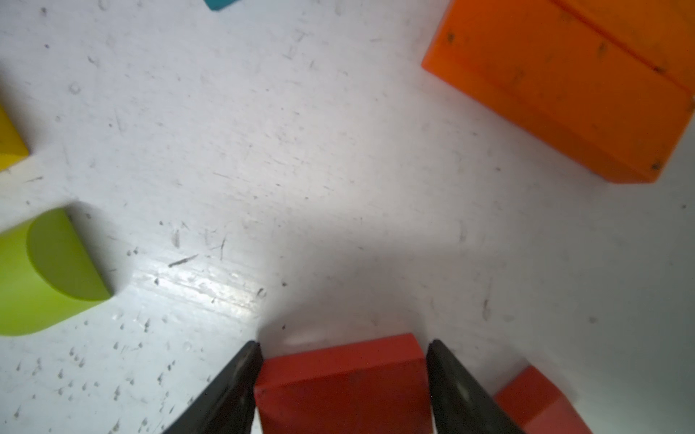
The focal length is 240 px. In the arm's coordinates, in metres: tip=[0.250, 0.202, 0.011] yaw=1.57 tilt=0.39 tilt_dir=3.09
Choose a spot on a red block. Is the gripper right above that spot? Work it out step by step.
Red block: pixel (342, 383)
Where the gripper would land: (347, 354)
Gap right in the image: about -0.002 m
Gap up in the image: about -0.002 m
Image right, in the arm's axes = (cos(yaw), sin(yaw)) = (cos(1.57), sin(1.57)) = (0.001, 1.000)
Image up, in the arm's axes = (-sin(yaw), cos(yaw)) = (-1.000, 0.001)
Move = gap right * image right + gap up * image up = -0.002 * (0.001, 1.000) + (-0.002) * (-1.000, 0.001) = (0.002, -0.002) m
New position = tip + move = (0.250, 0.202) + (0.002, -0.002) = (0.252, 0.200) m
Length of the move = sqrt(0.002^2 + (-0.002)^2) = 0.003 m
Lined up (within 0.02 m)? 0.003 < 0.02, so yes
